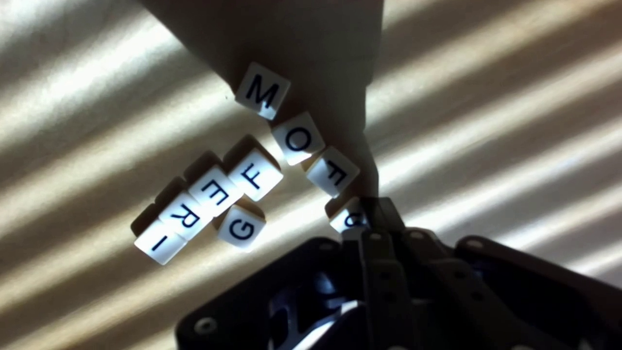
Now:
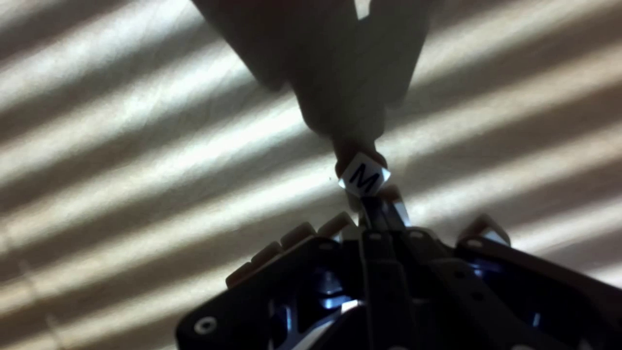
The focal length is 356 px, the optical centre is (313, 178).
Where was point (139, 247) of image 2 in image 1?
[21, 203]
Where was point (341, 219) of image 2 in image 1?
[247, 142]
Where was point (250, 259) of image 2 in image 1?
[153, 200]
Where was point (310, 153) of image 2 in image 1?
[198, 70]
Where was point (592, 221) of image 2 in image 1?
[504, 115]
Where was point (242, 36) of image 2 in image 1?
out of view
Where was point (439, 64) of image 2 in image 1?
out of view
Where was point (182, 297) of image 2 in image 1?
[86, 251]
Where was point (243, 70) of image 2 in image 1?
out of view
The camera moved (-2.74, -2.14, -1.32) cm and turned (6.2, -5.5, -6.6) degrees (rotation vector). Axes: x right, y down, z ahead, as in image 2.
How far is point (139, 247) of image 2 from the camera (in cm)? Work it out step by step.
Same point in image 1: (21, 203)
Lens distortion: small
Corrected for the turn = (21, 203) rotated by (-6.2, 5.5, 6.6) degrees = (69, 209)
Parallax in x = 69 - 139 = -70 px
Pixels from centre = 69 - 313 = -244 px
Depth = (focal length · move right - pixels from centre · move ahead) / parallax = (356 · (-2.74) - (-244) · (-1.32)) / (-70) = (-975.44 - 322.08) / (-70) = -1297.52 / (-70) = 18.5 cm
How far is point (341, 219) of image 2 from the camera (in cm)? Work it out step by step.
Same point in image 1: (247, 142)
Lens distortion: small
Corrected for the turn = (247, 142) rotated by (-6.2, 5.5, 6.6) degrees = (284, 176)
Parallax in x = 284 - 341 = -57 px
Pixels from centre = 284 - 313 = -29 px
Depth = (focal length · move right - pixels from centre · move ahead) / parallax = (356 · (-2.74) - (-29) · (-1.32)) / (-57) = (-975.44 - 38.28) / (-57) = -1013.72 / (-57) = 17.8 cm
